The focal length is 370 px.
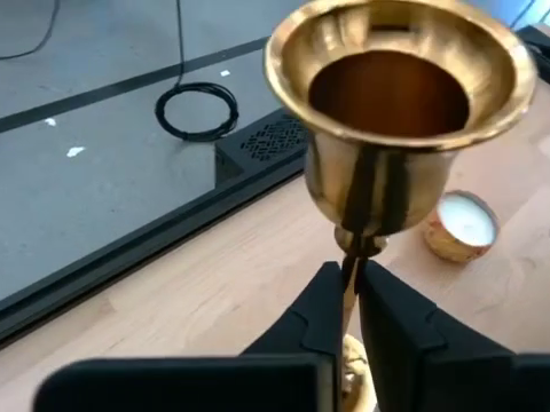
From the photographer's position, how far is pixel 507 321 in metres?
0.288

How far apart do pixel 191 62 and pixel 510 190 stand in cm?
168.1

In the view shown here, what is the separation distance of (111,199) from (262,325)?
3.799 ft

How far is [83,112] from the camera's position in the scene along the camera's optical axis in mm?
1487

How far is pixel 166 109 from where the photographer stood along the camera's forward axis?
1.539 metres

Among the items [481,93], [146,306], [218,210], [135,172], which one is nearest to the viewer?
[481,93]

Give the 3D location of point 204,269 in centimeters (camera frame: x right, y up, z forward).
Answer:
(-5.1, -4.7, 28.0)

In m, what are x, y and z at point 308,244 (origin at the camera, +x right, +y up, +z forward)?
(0.028, -0.032, 0.304)

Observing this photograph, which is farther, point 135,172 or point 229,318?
point 135,172

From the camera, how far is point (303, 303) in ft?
0.252

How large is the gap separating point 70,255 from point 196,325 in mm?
1059

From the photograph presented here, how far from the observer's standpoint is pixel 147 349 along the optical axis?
0.245 m

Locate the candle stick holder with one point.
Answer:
[401, 109]

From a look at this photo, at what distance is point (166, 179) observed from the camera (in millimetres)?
1361

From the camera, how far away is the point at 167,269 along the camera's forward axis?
0.276 m

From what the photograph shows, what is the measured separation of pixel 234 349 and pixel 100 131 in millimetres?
1399

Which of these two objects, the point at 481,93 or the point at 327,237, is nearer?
the point at 481,93

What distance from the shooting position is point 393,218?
0.079 meters
